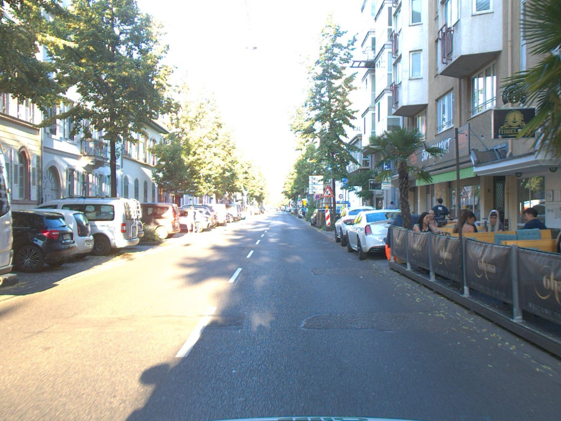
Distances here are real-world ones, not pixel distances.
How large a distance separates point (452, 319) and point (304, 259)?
32.0 feet

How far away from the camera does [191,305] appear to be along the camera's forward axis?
916 centimetres

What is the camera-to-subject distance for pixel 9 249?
973 centimetres

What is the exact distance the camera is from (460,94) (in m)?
23.9

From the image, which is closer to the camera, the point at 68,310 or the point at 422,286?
the point at 68,310

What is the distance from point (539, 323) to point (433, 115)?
22.7m

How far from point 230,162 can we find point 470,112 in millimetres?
31457

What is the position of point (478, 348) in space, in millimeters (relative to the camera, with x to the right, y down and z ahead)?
(2196, 1458, 6225)

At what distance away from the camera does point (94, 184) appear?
3670cm

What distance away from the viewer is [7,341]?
6.78 meters

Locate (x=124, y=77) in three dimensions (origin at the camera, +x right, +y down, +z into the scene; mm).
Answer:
(-5866, -4784, 21433)

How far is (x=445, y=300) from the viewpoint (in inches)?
377

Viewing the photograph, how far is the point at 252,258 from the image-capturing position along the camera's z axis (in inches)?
693

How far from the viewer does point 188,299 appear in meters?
9.72

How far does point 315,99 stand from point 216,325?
34.8m

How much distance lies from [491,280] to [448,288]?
1.92 meters

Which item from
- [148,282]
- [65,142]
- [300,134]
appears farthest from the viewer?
[300,134]

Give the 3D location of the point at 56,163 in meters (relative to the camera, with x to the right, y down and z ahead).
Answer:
(-12.00, -2.40, 30.64)

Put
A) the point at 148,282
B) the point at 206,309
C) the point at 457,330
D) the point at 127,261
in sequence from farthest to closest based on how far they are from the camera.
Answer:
the point at 127,261, the point at 148,282, the point at 206,309, the point at 457,330

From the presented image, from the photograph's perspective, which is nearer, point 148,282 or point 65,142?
point 148,282

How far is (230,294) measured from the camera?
1016 centimetres

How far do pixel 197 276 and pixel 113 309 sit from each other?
4.09 meters

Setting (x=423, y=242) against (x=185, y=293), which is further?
(x=423, y=242)
